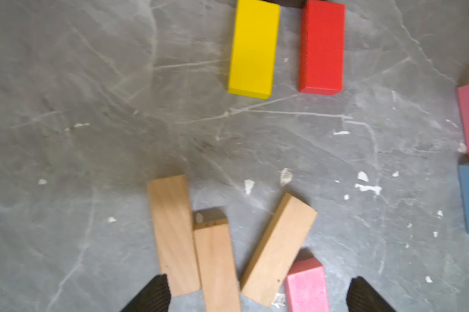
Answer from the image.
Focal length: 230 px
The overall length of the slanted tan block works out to 0.076 m.
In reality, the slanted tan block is 0.029 m wide.
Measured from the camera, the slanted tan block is 0.170 m away.
